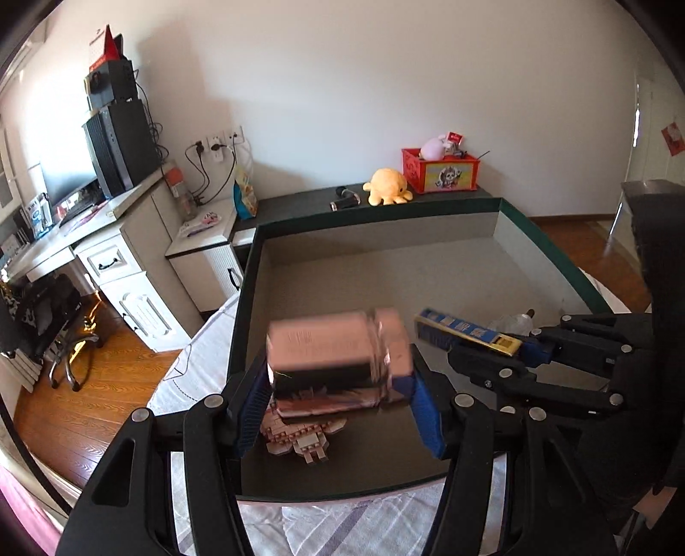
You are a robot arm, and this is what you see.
Measured from the camera, the large dark green tray at [552, 252] is seven inches away.
The spot at pixel [228, 178] sits forty-three inches from the camera.
The 3D distance between the yellow plush octopus at [388, 186] and the large dark green tray at [552, 252] comes to thirty-four inches.
The shiny copper-pink round tin at [338, 357] is at a depth of four inches.
The range from the camera to the spot at pixel [400, 146] is forty-four inches.
Of the white desk at [124, 252] and the red toy box at [441, 169], the camera is closer to the white desk.
The distance from the camera to the small black cylinder at [345, 200] is forty inches.
